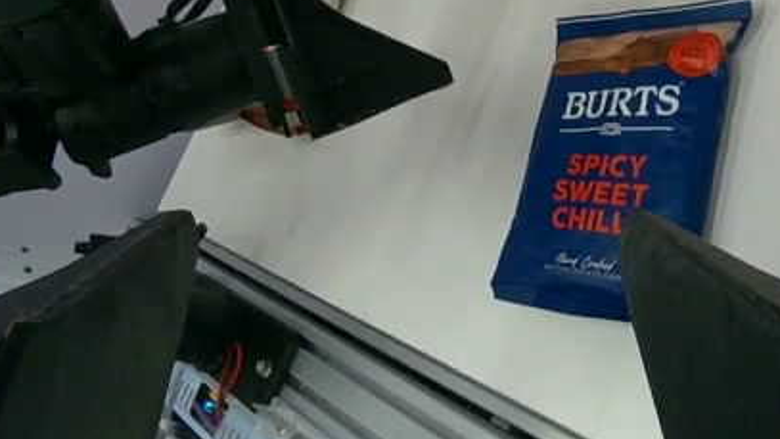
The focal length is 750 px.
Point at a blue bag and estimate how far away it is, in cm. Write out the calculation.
Location: (639, 92)
Endpoints: (583, 314), (661, 8)
Apparent span = √((661 - 583)² + (314 - 8)²) = 316 px
Actual span ≈ 19.2 cm
Depth = focal length × actual span / apparent span = 750 × 19.2 / 316 = 45.6 cm
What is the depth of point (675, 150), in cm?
41.0
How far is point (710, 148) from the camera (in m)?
0.406
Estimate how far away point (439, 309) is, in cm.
51.4
